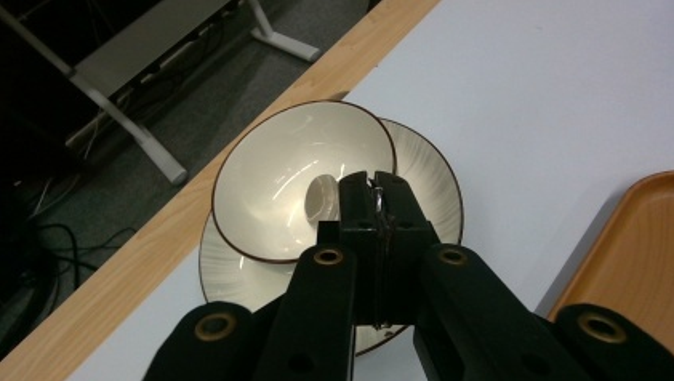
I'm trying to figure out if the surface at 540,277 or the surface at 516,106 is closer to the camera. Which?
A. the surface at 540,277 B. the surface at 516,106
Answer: A
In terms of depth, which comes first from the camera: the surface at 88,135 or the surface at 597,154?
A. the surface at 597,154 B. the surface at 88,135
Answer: A
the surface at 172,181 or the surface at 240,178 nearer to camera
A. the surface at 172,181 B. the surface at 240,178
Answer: B
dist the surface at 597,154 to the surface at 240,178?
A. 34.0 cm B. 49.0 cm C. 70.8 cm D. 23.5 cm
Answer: D
